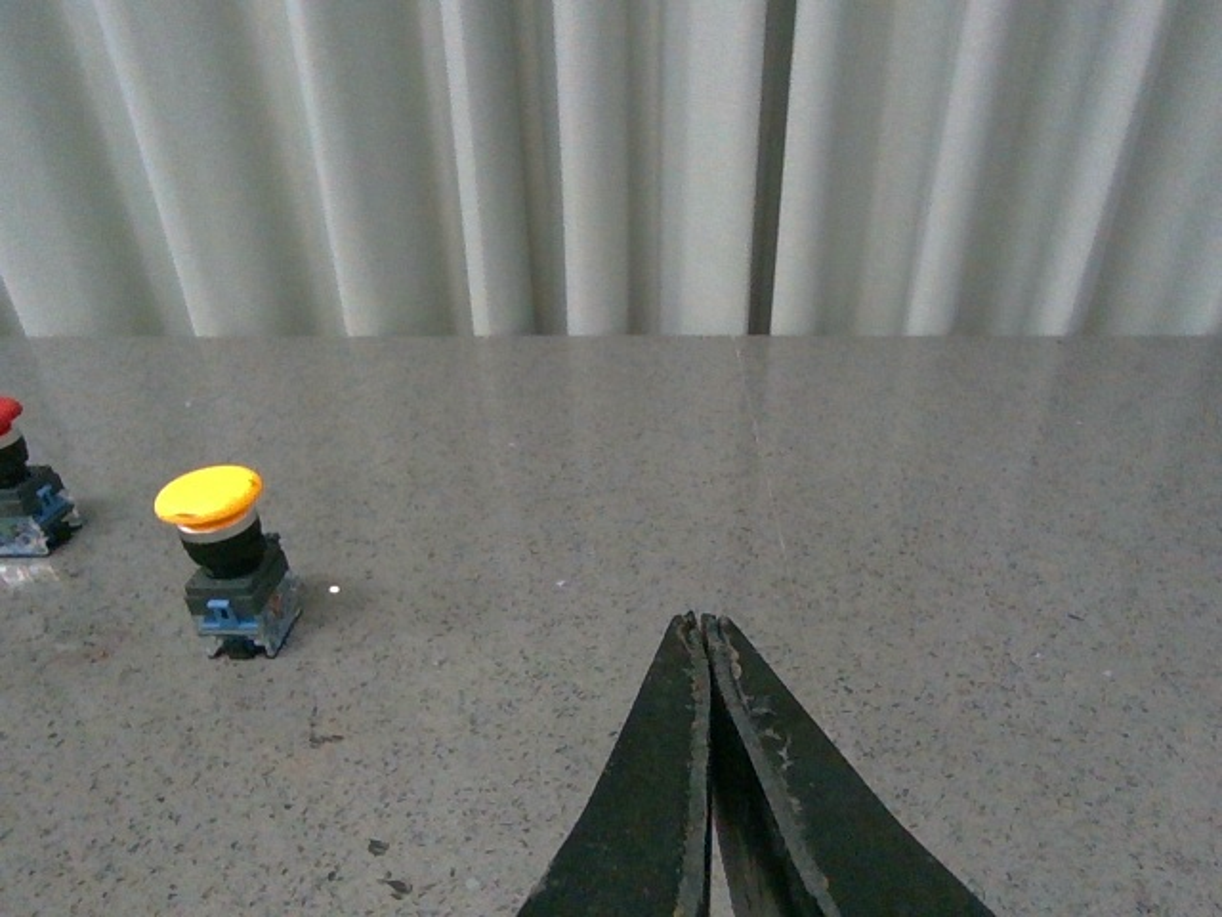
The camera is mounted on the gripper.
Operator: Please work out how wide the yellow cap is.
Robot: The estimated width of the yellow cap is 3.7 cm.
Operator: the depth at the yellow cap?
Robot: The yellow cap sits 29.4 cm from the camera.
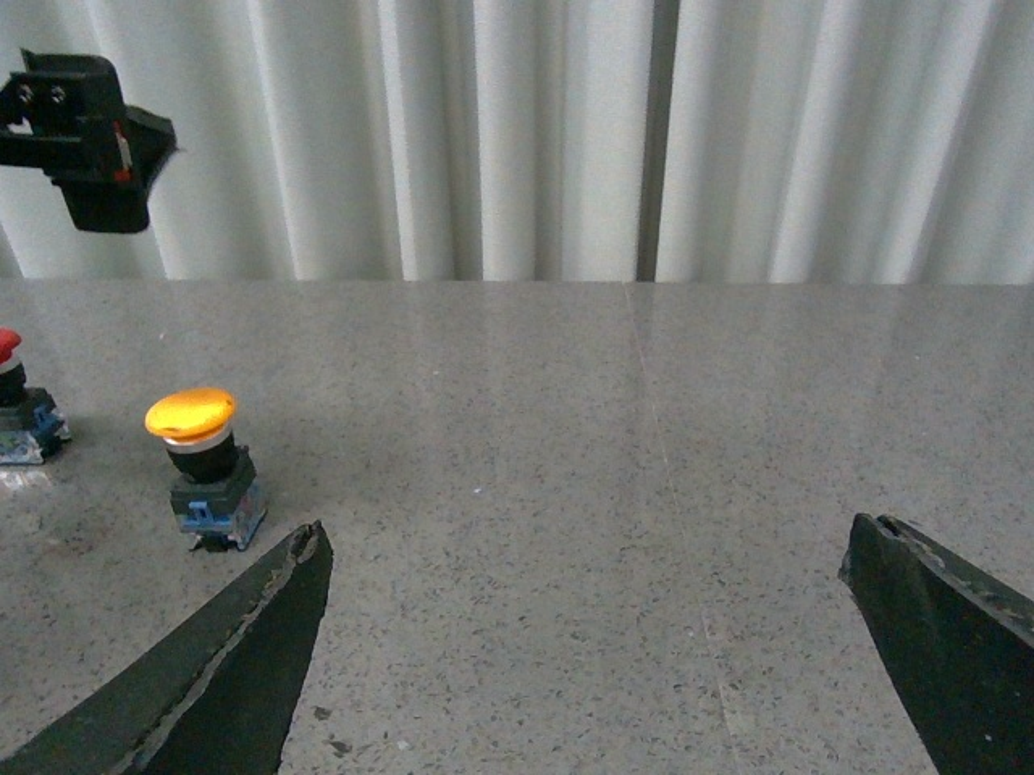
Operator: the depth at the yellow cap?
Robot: The yellow cap sits 29.2 cm from the camera.
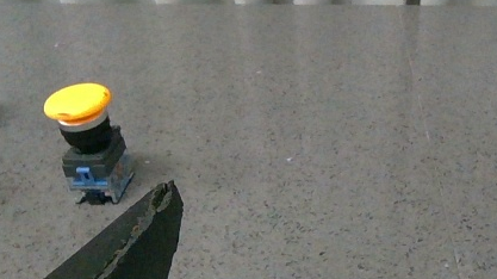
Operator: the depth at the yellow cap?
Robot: The yellow cap sits 29.2 cm from the camera.
